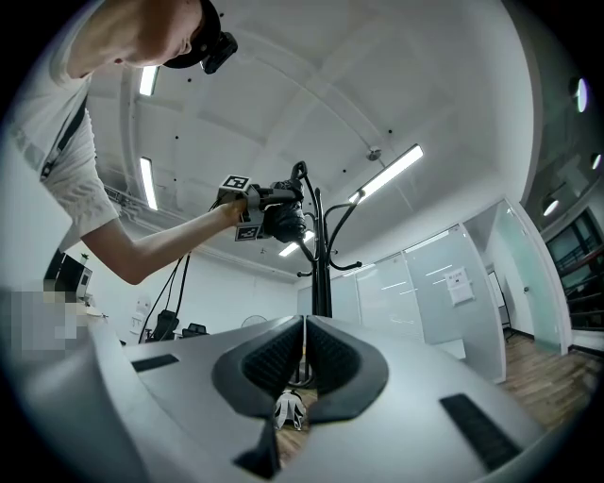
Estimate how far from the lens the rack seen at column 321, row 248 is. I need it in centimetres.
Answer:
45.8 centimetres
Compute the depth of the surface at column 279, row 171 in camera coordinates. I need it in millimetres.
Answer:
2756 millimetres
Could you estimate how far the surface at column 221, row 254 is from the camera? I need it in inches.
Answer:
147.7 inches
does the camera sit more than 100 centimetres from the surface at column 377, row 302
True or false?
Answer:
True
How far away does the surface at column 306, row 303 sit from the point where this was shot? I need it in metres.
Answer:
4.123 metres
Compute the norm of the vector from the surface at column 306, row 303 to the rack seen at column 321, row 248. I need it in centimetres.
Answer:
409.9 centimetres
